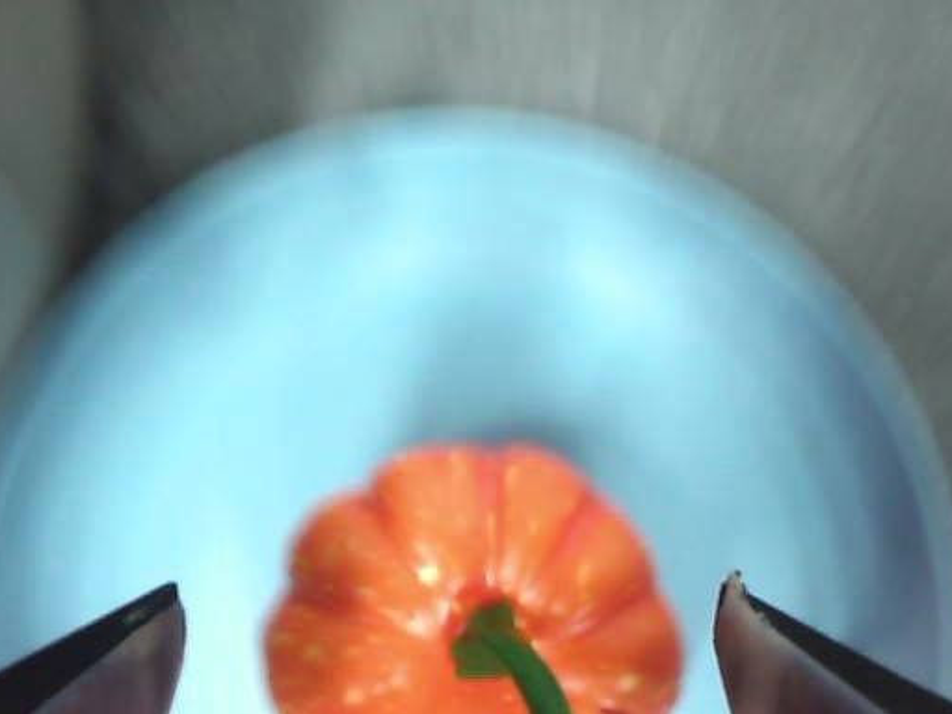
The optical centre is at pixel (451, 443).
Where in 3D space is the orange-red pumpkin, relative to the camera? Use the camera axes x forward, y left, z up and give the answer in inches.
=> (5.5, -0.2, -1.5)
